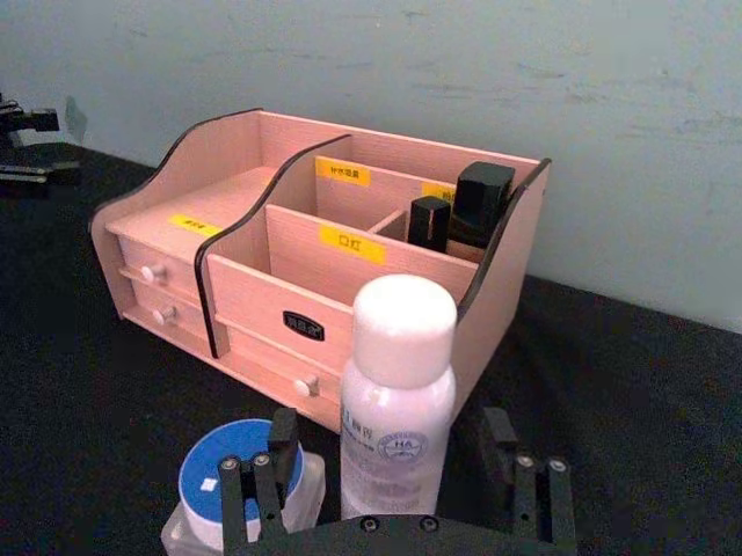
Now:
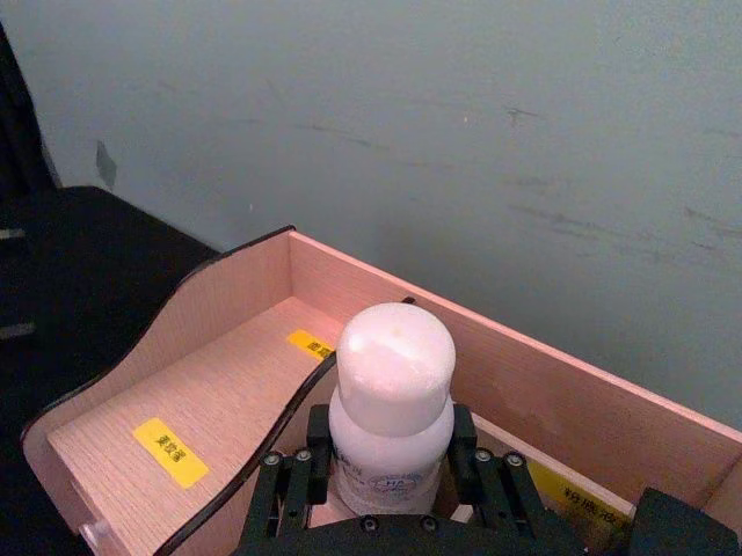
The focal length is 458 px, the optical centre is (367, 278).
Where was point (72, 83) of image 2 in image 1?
[41, 43]
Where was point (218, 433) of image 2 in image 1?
[225, 218]
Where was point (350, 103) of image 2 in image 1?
[295, 25]
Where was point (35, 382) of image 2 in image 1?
[58, 254]
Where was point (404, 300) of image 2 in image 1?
[344, 136]
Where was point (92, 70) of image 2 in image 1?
[63, 28]
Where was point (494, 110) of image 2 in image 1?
[395, 15]
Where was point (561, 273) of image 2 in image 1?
[451, 129]
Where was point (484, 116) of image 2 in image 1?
[389, 21]
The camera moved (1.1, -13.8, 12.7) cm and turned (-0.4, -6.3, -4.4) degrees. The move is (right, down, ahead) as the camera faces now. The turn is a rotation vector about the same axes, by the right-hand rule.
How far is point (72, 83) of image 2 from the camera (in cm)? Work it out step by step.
Match in image 1: (41, 43)
Lens distortion: small
Corrected for the turn = (41, 43) rotated by (0.4, 6.3, 4.4) degrees = (128, 34)
Shift in x = 128 - 72 = 56 px
Pixels from centre = 128 - 367 = -239 px
Depth = (focal length * move right - pixels from centre * move ahead) / shift = (458 * 1.1 - (-239) * 12.7) / 56 = (503.8 - (-3035.3)) / 56 = 3539.1 / 56 = 63.2 cm
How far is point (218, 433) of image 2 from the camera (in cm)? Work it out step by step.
Match in image 1: (225, 218)
Lens distortion: small
Corrected for the turn = (225, 218) rotated by (0.4, 6.3, 4.4) degrees = (283, 208)
Shift in y = 208 - 433 = -225 px
Pixels from centre = 208 - 278 = -70 px
Depth = (focal length * move down - pixels from centre * move ahead) / shift = (458 * (-13.8) - (-70) * 12.7) / (-225) = (-6320.4 - (-889)) / (-225) = -5431.4 / (-225) = 24.1 cm
